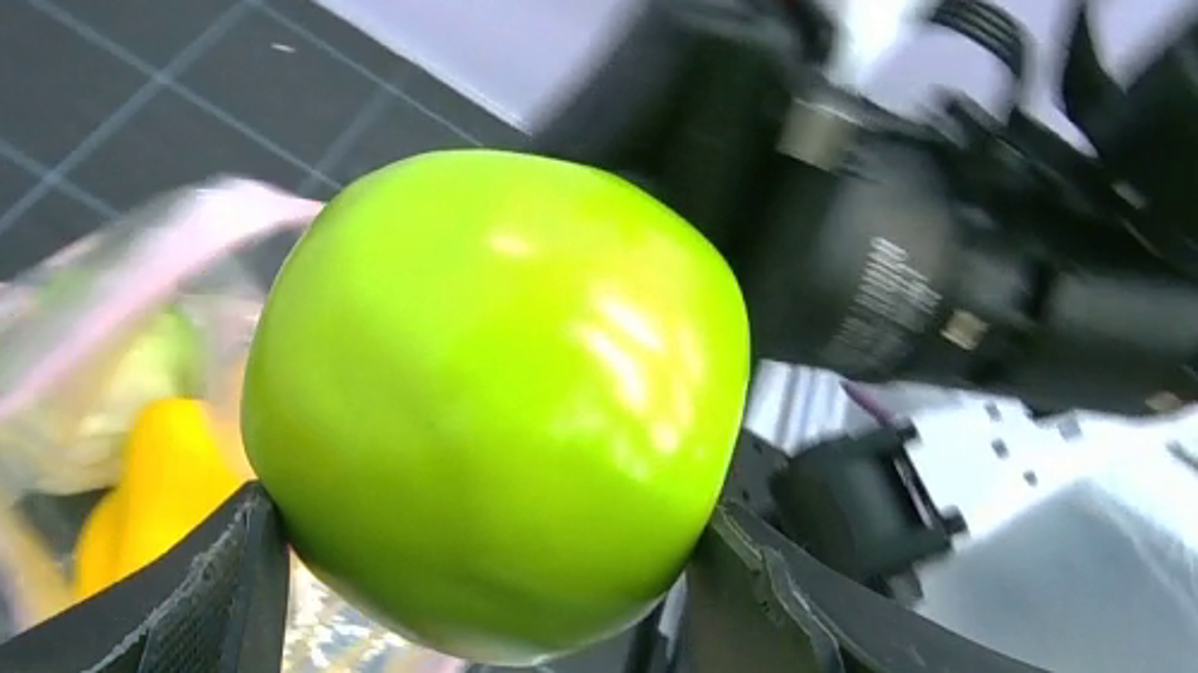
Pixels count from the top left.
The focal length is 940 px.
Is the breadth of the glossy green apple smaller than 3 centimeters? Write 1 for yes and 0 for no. 0
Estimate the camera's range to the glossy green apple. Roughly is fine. Its depth is about 12 centimeters.
